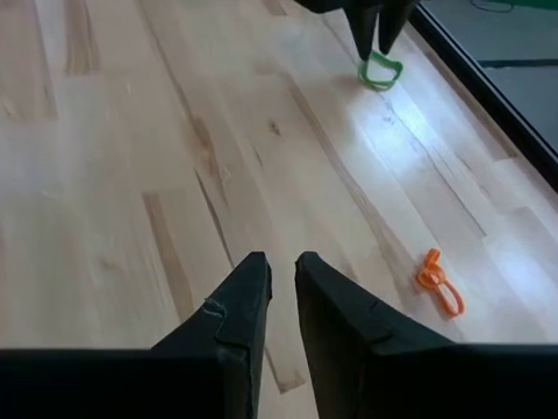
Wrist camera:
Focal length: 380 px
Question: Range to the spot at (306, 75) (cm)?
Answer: 39cm.

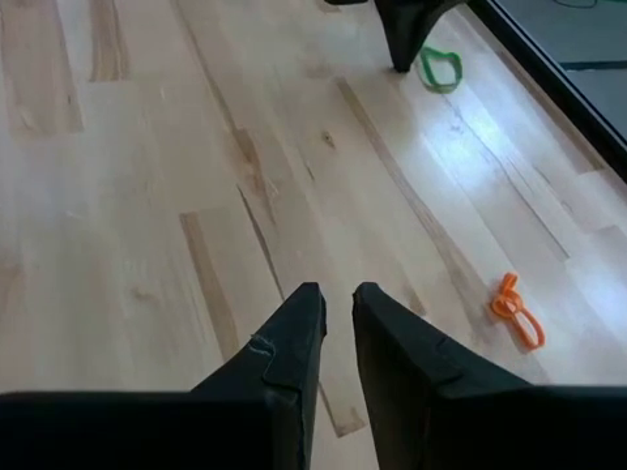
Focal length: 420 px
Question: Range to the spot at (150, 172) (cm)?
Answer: 28cm.

